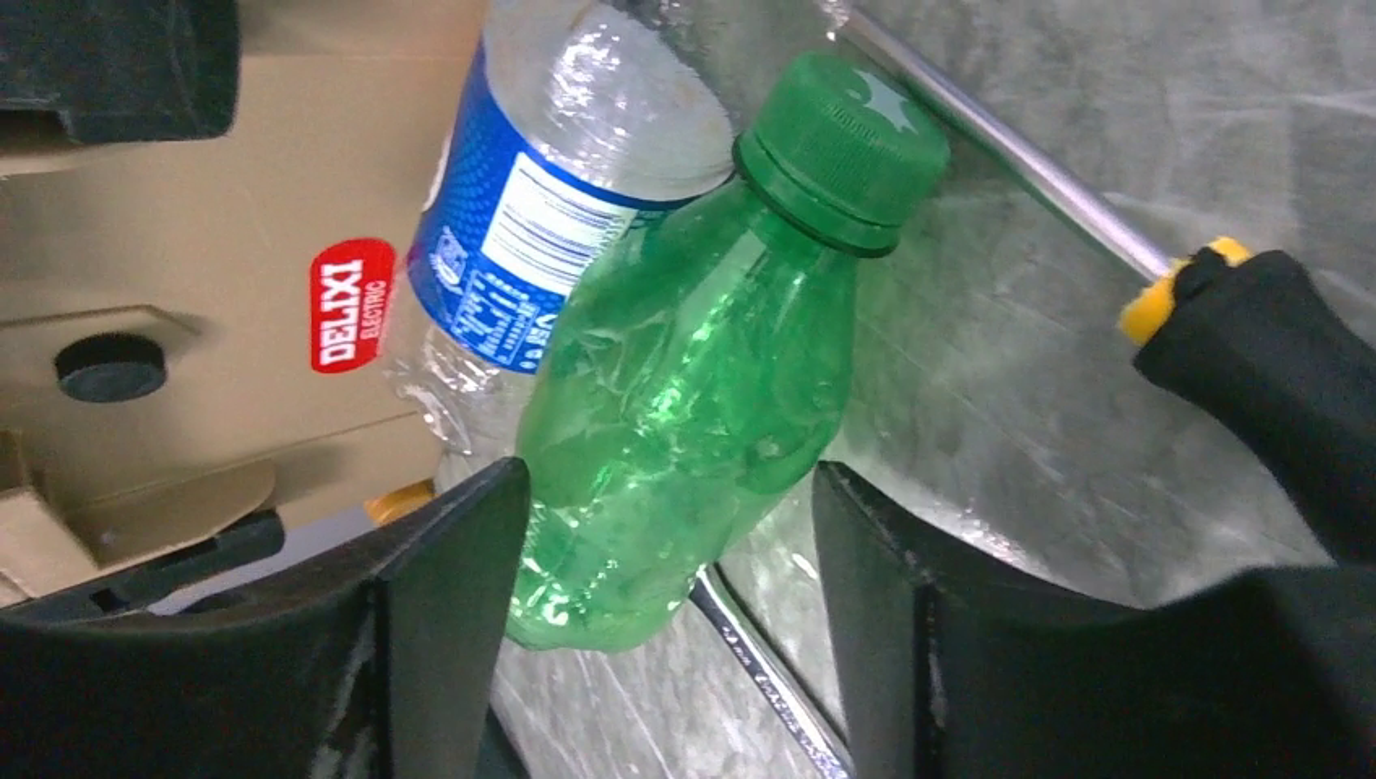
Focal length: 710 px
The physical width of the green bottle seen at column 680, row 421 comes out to 5.6cm.
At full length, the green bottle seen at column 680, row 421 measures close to 11.1cm.
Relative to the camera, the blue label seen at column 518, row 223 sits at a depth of 14.5cm.
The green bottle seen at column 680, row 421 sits 11.9cm from the camera.
